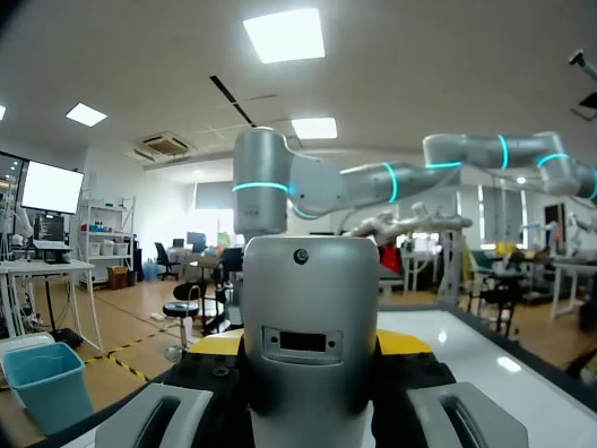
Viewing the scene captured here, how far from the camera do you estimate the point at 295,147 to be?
157.59 inches

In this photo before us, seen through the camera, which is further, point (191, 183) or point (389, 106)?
point (191, 183)

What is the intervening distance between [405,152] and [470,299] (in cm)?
274.7

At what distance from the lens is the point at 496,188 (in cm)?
355.5

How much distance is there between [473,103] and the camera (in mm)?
2040

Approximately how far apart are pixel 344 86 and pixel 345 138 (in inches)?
52.71

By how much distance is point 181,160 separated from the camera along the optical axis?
433.0 cm

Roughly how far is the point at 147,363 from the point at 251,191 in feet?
6.003

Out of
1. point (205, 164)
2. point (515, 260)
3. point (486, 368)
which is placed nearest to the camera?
point (486, 368)

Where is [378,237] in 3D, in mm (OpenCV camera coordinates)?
(573, 93, 1662)

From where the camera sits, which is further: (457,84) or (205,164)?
(205,164)

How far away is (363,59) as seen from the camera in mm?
1804

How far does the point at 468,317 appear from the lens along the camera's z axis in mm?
544

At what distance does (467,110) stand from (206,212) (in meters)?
5.430

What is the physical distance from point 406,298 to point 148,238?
5209mm

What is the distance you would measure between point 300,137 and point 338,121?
0.720m

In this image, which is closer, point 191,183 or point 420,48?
point 420,48

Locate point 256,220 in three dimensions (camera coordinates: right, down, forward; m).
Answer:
(-0.070, -0.007, 0.391)

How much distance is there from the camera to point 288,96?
2.529 meters

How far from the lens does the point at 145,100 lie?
2.212m

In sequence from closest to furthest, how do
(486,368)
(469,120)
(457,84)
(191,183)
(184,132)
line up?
(486,368), (457,84), (469,120), (184,132), (191,183)

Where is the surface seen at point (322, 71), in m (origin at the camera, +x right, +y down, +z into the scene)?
(0.219, -1.535, 2.057)

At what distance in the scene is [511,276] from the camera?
1.464 m
